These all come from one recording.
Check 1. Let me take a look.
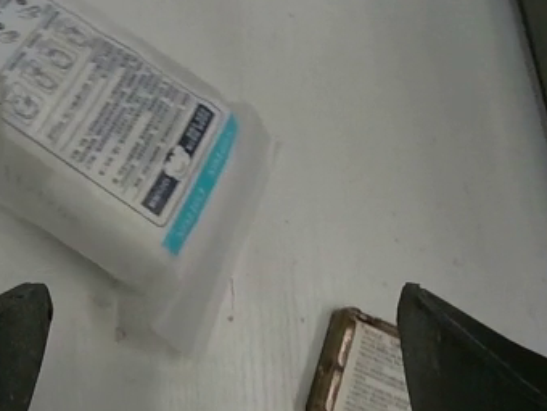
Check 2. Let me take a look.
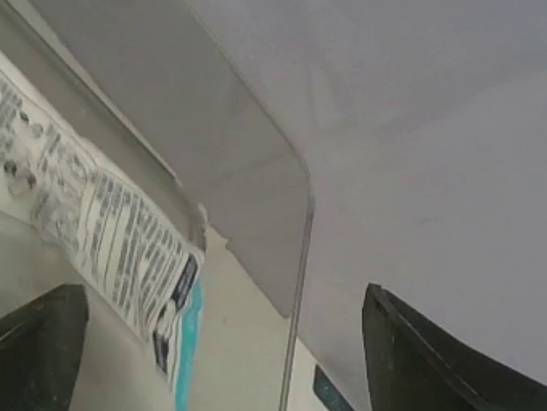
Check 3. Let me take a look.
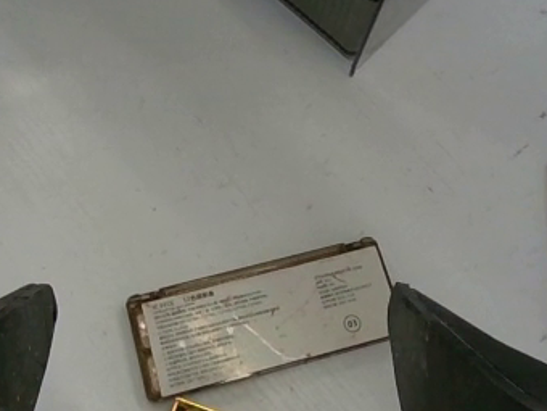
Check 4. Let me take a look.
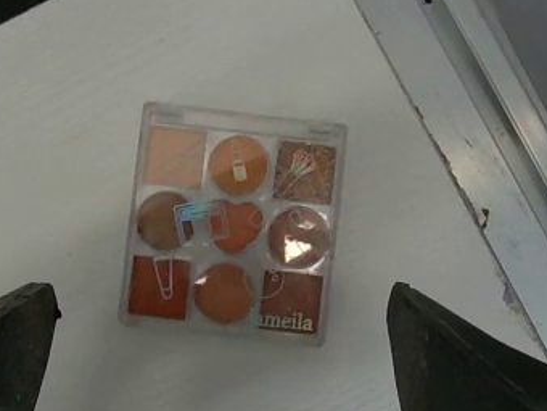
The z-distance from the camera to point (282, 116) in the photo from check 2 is 29 cm.
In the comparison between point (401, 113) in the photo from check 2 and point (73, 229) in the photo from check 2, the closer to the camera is point (73, 229) in the photo from check 2.
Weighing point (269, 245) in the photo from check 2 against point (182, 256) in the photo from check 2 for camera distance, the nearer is point (182, 256) in the photo from check 2.
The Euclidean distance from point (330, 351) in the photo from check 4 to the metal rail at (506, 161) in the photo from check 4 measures 9 cm.
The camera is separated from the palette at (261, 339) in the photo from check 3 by 30 cm.
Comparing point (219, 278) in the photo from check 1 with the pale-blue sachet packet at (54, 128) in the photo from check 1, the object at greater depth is point (219, 278) in the photo from check 1.
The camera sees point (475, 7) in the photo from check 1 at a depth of 38 cm.
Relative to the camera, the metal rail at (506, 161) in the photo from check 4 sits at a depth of 23 cm.
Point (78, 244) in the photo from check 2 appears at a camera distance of 17 cm.
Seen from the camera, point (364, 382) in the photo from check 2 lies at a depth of 63 cm.
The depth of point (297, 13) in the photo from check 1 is 32 cm.
